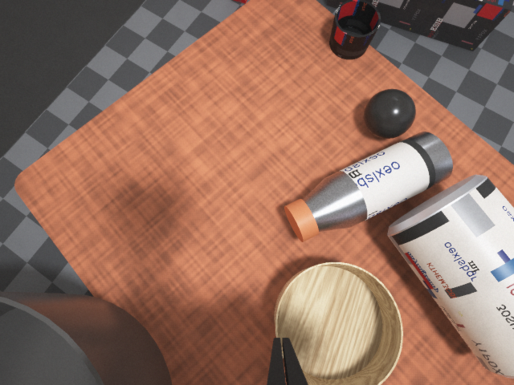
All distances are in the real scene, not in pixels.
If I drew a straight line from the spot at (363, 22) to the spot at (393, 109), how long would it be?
roughly 10.7 centimetres
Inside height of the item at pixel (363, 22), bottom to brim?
roughly 2.9 centimetres
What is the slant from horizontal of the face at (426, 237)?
roughly 51 degrees
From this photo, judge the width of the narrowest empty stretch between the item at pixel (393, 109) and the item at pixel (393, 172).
roughly 0.6 centimetres
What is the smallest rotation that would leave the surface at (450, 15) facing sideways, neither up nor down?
roughly 0 degrees
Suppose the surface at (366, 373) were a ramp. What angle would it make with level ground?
roughly 89 degrees
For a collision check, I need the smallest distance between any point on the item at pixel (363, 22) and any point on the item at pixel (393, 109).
roughly 4.9 centimetres
